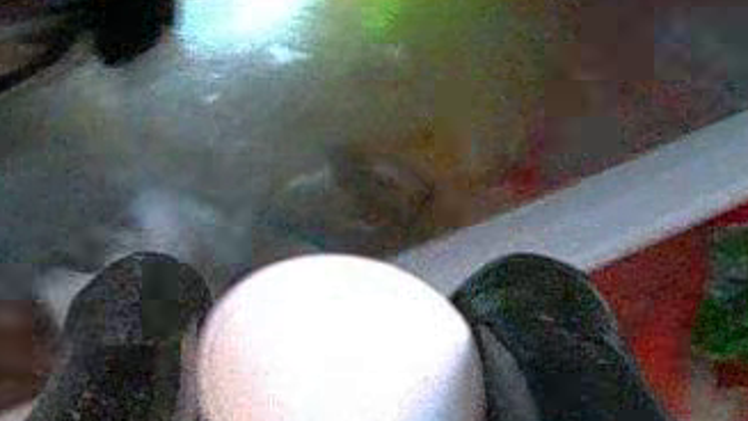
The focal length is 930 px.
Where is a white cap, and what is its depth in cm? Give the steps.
Position in the image: (339, 383)
Edges: (202, 412), (483, 412)
Size in the image = 483 - 202 = 281 px
Physical size ~ 2.5 cm
Distance = focal length * physical size / size in the image = 930 * 2.5 / 281 = 8.3 cm
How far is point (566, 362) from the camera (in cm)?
7.7
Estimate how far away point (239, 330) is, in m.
0.087
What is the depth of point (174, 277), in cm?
9.4
